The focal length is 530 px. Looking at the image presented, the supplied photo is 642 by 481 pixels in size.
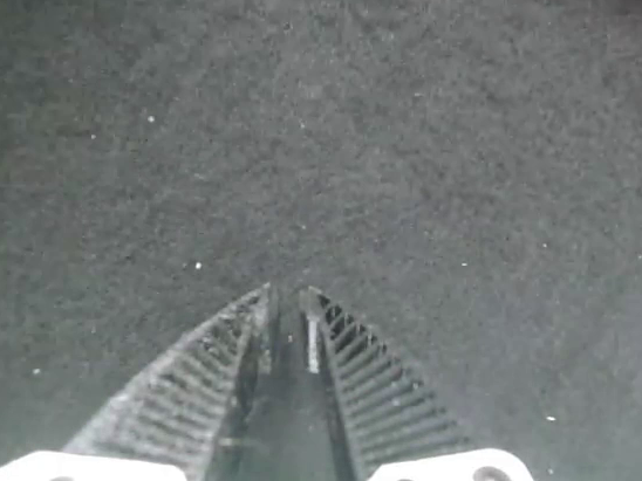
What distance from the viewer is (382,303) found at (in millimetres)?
142

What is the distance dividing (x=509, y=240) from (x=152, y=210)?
0.315 feet

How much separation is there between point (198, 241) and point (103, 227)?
24 millimetres

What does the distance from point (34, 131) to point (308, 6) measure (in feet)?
0.26

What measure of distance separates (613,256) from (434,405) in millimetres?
89

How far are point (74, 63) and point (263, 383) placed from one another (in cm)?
9.4

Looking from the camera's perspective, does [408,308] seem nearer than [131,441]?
No

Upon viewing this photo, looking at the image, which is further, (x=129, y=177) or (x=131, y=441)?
(x=129, y=177)

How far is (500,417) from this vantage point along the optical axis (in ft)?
0.47

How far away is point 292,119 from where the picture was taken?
0.464ft

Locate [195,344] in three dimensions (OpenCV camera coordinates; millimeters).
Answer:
(-25, 20, 104)

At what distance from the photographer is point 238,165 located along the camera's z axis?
139mm

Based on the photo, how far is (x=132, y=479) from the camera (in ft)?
0.24

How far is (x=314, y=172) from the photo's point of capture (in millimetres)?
141

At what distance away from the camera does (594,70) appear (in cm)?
15.4

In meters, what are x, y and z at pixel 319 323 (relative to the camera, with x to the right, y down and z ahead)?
(0.000, 0.018, 0.114)

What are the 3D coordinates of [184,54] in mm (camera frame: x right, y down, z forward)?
(-36, -49, 139)

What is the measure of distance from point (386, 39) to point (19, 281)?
4.49 inches

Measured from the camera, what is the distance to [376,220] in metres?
0.14

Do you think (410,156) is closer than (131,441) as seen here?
No

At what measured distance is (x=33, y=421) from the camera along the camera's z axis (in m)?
0.13
